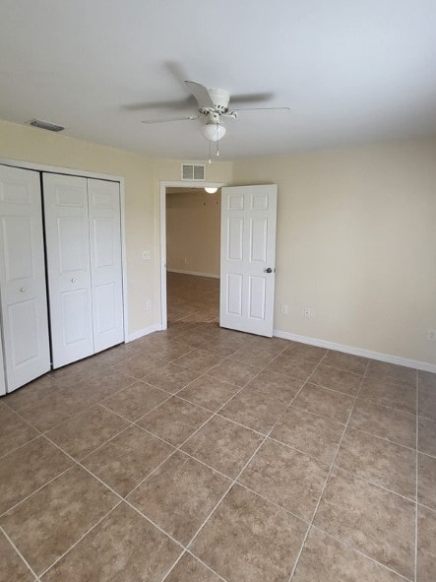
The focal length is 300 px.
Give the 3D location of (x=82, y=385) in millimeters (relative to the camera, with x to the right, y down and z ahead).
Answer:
(-1336, 897, 3064)

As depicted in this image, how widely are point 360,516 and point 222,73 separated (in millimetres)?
2651

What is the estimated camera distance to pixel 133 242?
12.7ft

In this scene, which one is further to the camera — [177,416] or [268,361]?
[268,361]

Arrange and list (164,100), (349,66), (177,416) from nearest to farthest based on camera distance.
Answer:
(349,66), (164,100), (177,416)

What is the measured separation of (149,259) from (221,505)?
119 inches

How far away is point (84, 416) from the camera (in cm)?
261

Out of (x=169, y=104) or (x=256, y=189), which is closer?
(x=169, y=104)

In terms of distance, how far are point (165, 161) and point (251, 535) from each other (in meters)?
3.86

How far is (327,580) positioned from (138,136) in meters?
3.47

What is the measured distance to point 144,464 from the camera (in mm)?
2123

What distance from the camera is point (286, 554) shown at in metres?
1.61

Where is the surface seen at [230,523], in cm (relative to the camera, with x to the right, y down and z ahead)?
(7, 122, 175)

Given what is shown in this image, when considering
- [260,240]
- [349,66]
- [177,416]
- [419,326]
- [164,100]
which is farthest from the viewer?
[260,240]

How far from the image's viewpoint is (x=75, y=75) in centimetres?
169

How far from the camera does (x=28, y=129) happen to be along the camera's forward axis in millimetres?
2644

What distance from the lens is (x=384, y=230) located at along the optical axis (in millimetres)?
3273

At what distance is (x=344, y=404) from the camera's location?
9.11ft

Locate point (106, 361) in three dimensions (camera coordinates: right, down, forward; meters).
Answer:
(-1.28, 0.78, 3.54)

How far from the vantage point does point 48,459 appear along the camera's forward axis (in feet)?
7.10

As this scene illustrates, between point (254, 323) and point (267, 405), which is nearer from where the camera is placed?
point (267, 405)

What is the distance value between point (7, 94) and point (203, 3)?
66.1 inches

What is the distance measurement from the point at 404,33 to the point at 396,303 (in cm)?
274
